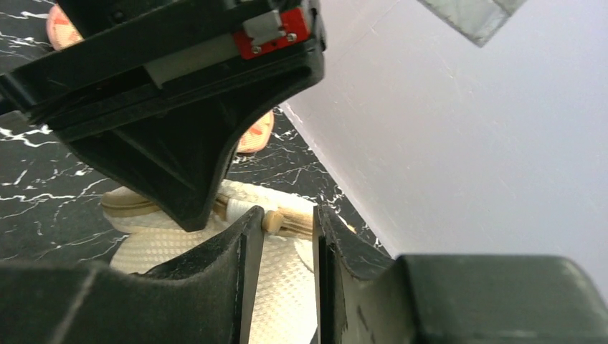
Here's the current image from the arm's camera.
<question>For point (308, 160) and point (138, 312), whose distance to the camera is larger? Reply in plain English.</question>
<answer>For point (308, 160) versus point (138, 312), the deeper object is point (308, 160).</answer>
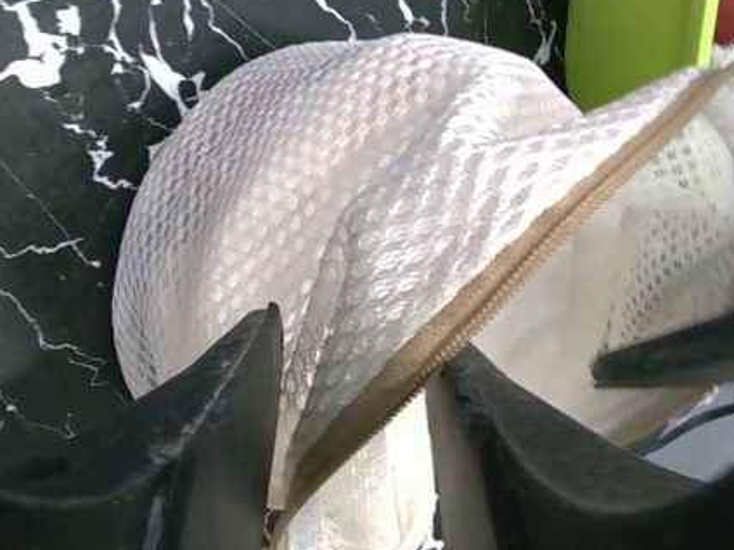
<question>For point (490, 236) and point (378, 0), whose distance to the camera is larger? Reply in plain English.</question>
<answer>For point (490, 236) versus point (378, 0), the deeper object is point (378, 0).</answer>
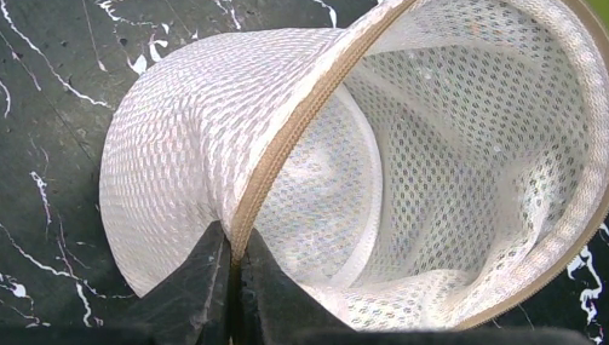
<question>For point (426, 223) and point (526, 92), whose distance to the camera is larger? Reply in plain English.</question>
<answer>For point (426, 223) versus point (526, 92), the deeper object is point (426, 223).</answer>
